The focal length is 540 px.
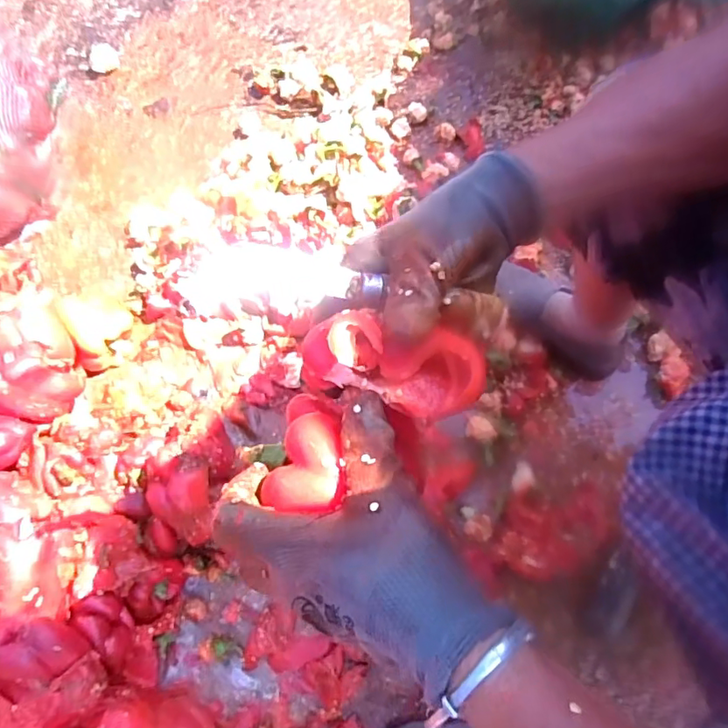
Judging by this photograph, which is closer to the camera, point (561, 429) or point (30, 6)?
point (561, 429)

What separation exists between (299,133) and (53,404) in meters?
0.608

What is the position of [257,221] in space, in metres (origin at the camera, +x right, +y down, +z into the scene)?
(-0.162, -0.220, 0.850)

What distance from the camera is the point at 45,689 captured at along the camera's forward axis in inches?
21.44

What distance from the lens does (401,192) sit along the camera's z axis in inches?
34.08

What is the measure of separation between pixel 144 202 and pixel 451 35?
0.688 m

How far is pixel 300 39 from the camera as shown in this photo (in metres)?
1.143

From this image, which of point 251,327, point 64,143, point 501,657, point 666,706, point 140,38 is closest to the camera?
point 501,657

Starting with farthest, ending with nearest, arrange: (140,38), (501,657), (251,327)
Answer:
1. (140,38)
2. (251,327)
3. (501,657)

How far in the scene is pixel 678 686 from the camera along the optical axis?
2.069 feet

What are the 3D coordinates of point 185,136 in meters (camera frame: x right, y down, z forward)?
(-0.336, -0.435, 1.052)

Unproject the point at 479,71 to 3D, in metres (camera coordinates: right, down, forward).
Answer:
(0.234, -0.582, 1.066)

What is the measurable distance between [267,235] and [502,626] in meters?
0.725

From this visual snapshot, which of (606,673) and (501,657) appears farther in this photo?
(606,673)

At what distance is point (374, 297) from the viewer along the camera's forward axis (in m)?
0.300

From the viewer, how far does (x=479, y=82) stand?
1.054m

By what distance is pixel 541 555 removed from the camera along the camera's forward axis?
68.9 cm

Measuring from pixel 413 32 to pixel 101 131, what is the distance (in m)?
0.662

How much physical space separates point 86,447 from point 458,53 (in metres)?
0.984

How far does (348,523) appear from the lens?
0.249 metres

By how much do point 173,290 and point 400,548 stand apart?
726mm

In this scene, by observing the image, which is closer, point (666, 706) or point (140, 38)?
point (666, 706)

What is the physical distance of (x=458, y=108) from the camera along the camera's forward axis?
103.0 cm
